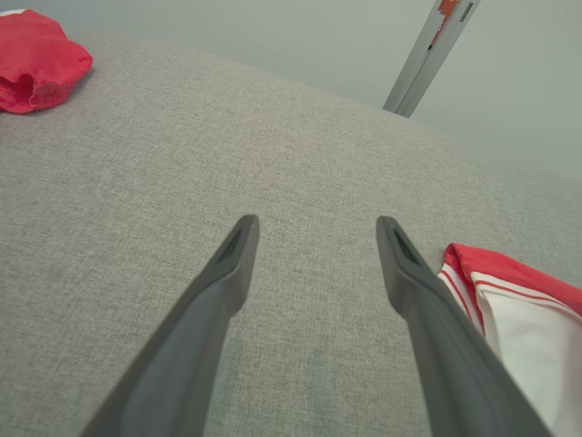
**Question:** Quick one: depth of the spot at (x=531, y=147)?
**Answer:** roughly 71.2 cm

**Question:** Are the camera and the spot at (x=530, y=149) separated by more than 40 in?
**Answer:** nope

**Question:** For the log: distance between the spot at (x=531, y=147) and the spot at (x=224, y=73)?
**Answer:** roughly 78.7 cm

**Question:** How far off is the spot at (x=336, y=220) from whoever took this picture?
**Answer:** roughly 22.9 cm

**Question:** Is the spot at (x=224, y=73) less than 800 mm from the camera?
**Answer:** yep

